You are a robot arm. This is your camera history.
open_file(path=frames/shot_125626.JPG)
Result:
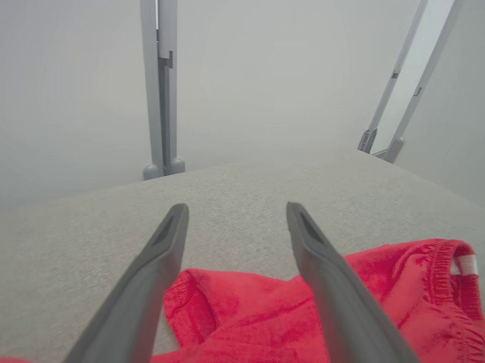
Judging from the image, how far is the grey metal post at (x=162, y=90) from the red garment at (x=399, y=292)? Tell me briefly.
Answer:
Roughly 58.0 centimeters.
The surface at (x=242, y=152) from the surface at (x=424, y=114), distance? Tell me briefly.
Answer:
Approximately 76.5 centimeters.
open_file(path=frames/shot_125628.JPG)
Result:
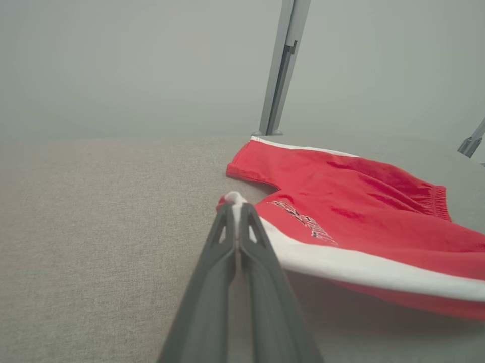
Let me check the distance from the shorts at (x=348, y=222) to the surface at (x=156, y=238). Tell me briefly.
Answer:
Just about 21.0 centimeters.
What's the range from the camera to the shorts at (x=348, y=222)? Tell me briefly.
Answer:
It's 27.9 centimeters away.
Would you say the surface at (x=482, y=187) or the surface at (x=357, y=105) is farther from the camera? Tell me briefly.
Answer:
the surface at (x=357, y=105)
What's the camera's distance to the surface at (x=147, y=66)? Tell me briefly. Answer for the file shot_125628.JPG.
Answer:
Around 60.7 centimeters.
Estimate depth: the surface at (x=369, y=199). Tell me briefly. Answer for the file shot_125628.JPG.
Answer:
Close to 31.8 centimeters.
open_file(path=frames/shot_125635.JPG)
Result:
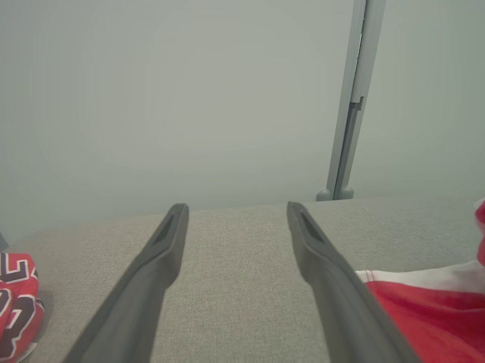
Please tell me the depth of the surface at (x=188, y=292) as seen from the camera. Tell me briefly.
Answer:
I'd estimate 25.4 centimeters.
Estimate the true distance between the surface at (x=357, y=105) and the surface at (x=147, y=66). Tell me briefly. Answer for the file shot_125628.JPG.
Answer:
66.5 centimeters
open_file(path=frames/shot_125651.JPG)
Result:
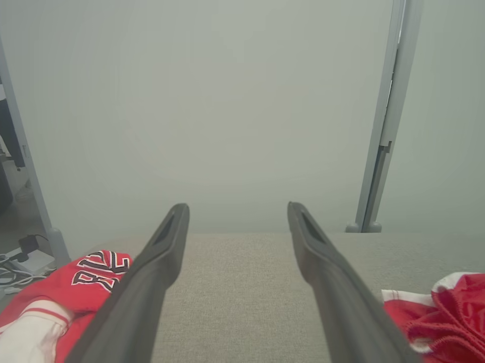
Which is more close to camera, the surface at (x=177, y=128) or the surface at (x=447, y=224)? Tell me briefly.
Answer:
The nearer one is the surface at (x=177, y=128).
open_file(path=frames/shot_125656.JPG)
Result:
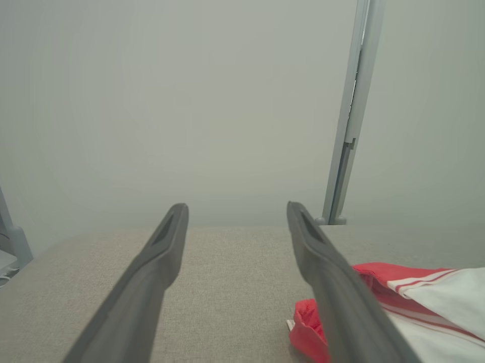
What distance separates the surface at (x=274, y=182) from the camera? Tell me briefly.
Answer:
76.0 centimeters or so.
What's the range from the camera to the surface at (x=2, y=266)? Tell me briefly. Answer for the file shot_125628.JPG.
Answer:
20.8 centimeters.
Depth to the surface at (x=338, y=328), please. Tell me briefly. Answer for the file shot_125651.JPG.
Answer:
Looks like 5.9 centimeters.
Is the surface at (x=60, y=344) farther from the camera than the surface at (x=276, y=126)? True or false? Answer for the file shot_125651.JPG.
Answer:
False.
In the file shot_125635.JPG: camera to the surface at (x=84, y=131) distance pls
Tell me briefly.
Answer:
Its depth is about 58.1 centimeters.
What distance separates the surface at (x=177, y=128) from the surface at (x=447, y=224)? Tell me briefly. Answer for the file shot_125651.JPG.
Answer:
Looks like 89.7 centimeters.
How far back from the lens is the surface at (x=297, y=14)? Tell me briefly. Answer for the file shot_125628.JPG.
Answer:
64.0 centimeters or so.
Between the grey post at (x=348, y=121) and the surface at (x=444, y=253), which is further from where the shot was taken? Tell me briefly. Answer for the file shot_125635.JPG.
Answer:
the grey post at (x=348, y=121)
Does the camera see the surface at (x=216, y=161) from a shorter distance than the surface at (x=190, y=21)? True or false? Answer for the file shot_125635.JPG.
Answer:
False.
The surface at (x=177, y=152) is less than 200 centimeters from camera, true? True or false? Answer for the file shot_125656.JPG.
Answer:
True.
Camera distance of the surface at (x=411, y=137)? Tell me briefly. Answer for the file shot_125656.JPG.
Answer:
75.3 centimeters or so.
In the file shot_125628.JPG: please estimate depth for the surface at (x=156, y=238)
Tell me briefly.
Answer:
It's about 24.9 centimeters away.
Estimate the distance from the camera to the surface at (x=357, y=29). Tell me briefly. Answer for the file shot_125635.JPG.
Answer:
Around 57.1 centimeters.
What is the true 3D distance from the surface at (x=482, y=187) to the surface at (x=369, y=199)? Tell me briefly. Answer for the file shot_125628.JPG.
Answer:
Estimated: 29.8 centimeters.
